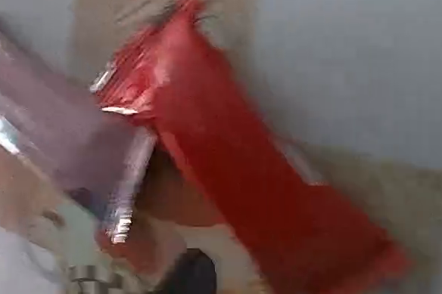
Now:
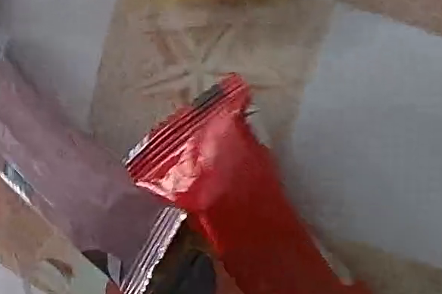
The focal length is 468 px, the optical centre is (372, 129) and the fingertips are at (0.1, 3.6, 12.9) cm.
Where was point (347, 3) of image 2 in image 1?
out of view
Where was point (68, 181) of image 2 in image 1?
[48, 122]
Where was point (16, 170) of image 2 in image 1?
[3, 122]
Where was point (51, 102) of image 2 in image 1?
[32, 53]
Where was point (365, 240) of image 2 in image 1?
[339, 144]
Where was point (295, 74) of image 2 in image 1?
out of view
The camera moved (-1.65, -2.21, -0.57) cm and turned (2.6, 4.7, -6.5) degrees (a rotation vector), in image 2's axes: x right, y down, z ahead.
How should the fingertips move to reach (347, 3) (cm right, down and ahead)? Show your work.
Match in image 1: out of view, so can't triangulate
Depth by eye ≈ 11.2 cm
Right of the camera = (x − centre x) × depth ÷ focal length = (347 − 372) × 11.2 ÷ 468 = -0.6 cm
Down from the camera = (y − centre y) × depth ÷ focal length = (3 − 129) × 11.2 ÷ 468 = -3.0 cm
From the fingertips = (right, down, depth) − fingertips = (-0.6, -3.0, 11.2) − (0.1, 3.6, 12.9) = (-0.7, -6.6, -1.7) cm
Would closing now pinch that exact spot? no
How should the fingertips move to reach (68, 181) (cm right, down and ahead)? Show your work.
Match in image 1: (48, 122)
Lens distortion: too large to triangulate
Depth by eye ≈ 11.2 cm
Right of the camera ≈ -8.6 cm
Down from the camera ≈ 1.5 cm
From the fingertips = (right, down, depth) − fingertips = (-8.6, 1.5, 11.2) − (0.1, 3.6, 12.9) = (-8.7, -2.1, -1.7) cm
Would closing now pinch that exact spot? no
